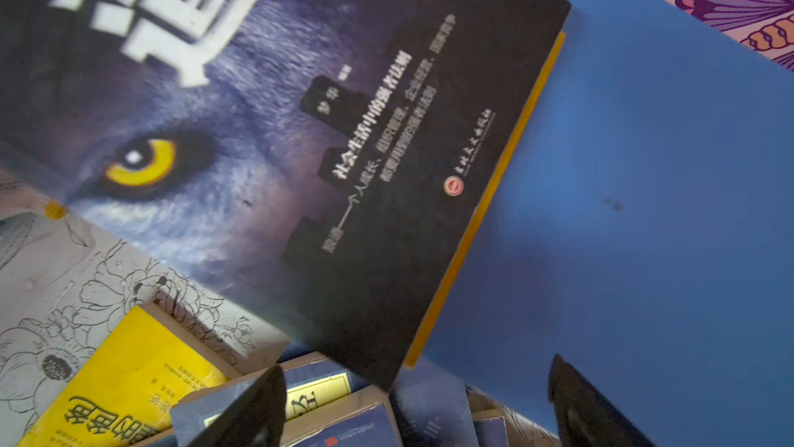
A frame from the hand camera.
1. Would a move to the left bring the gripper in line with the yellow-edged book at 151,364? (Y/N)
Y.
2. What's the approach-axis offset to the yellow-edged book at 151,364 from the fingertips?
93mm.
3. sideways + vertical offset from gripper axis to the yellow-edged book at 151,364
201mm to the left; 111mm down.
